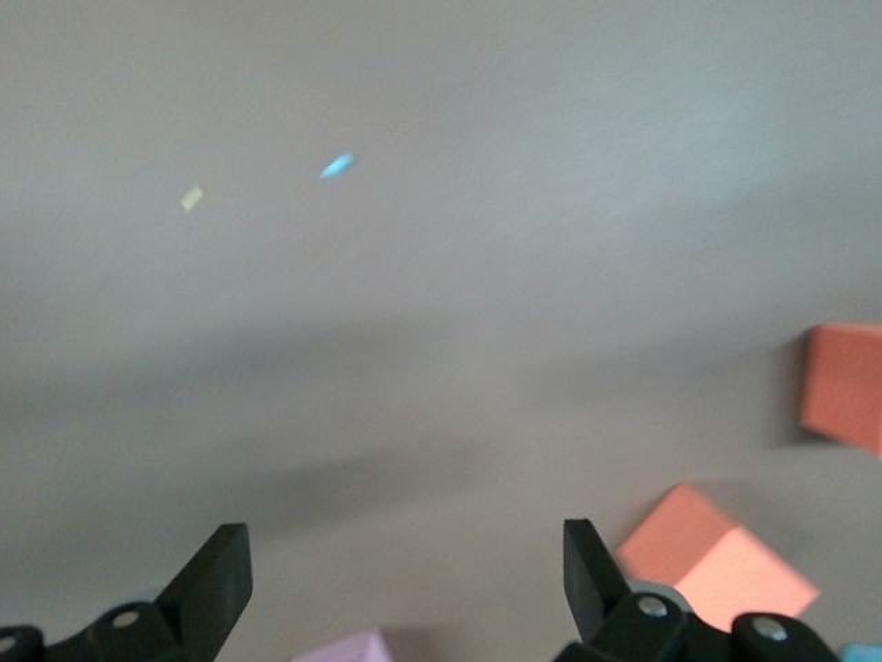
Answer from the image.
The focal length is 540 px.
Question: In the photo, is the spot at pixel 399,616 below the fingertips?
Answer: Yes

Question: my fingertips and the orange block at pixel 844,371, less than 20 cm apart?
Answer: No

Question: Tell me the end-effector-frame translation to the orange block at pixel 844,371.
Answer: Right: 23.8 cm, up: 2.2 cm and forward: 13.5 cm

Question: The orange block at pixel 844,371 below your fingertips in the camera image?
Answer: No

